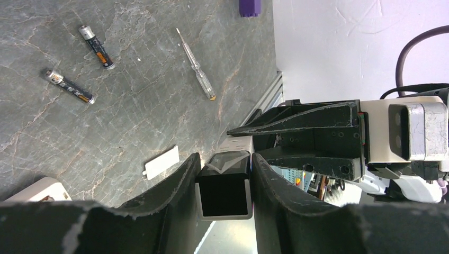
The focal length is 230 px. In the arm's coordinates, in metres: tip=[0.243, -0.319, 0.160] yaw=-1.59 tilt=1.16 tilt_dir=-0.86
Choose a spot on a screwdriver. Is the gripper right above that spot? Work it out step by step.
Screwdriver: at (201, 78)
Spot straight below the gripper: (225, 156)
Error right in the image ≈ 0.179 m, after correcting for the viewing angle (in raw pixels, the point is left of the landing spot)
Error up in the image ≈ 0.046 m
Image right, in the arm's axes = (cos(yaw), sin(yaw)) = (cos(-1.59), sin(-1.59)) = (-0.019, -1.000)
Image up, in the arm's axes = (-sin(yaw), cos(yaw)) = (1.000, -0.019)
Move = error right · image right + error up · image up = 0.179 · (-0.019, -1.000) + 0.046 · (1.000, -0.019) = (0.043, -0.180) m
Goal = tip + move = (0.243, -0.319) + (0.043, -0.180) = (0.286, -0.499) m
Length of the move = √(0.043² + (-0.180)²) = 0.185 m
Lined up (within 0.02 m)? 0.185 ≥ 0.02, so no
